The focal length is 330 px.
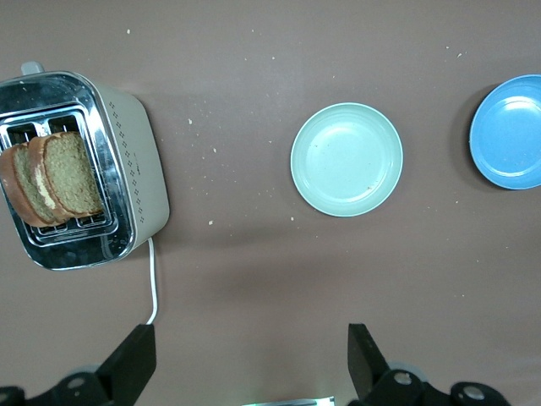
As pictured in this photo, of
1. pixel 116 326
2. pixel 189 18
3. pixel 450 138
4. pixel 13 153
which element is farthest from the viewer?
pixel 116 326

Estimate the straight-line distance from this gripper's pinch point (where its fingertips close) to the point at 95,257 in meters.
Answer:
0.349

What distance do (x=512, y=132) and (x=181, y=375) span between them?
78.7cm

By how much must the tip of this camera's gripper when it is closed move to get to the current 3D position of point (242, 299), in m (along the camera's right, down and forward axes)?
(-0.050, 0.118, 0.473)

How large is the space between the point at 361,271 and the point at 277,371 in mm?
270

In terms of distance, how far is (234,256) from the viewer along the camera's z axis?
2.039 feet

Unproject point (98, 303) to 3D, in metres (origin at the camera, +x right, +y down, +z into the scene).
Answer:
(-0.340, 0.188, 0.633)

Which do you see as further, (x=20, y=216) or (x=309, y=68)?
(x=309, y=68)

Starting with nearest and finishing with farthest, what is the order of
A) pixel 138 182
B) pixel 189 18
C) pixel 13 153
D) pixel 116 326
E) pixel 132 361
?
1. pixel 132 361
2. pixel 13 153
3. pixel 138 182
4. pixel 189 18
5. pixel 116 326

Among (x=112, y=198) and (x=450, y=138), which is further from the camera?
(x=450, y=138)

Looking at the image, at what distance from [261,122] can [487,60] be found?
1.344ft

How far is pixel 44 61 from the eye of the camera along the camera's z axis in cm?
55.3

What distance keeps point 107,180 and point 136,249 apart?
0.236 metres

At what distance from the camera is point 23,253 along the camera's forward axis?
613 millimetres

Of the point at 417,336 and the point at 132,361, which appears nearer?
the point at 132,361

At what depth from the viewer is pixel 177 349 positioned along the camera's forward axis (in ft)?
2.147

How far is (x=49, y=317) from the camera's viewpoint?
0.636 meters

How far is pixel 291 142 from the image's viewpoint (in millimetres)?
587

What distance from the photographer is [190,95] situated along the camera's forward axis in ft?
1.864

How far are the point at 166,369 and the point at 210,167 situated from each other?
42.1 cm

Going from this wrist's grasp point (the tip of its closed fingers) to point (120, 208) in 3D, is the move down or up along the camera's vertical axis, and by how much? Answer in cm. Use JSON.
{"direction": "up", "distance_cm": 6.0}

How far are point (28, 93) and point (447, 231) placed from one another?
0.694 meters

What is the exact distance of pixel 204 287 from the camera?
24.86 inches

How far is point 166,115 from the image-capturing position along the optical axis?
57.3 centimetres

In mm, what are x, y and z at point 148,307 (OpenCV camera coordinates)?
(-243, 197, 636)

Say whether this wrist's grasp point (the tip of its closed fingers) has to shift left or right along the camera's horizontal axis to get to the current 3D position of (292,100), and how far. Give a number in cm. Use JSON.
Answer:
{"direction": "right", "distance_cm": 4.5}

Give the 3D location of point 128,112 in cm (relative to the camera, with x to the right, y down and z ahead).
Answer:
(-21.3, -13.9, 48.1)
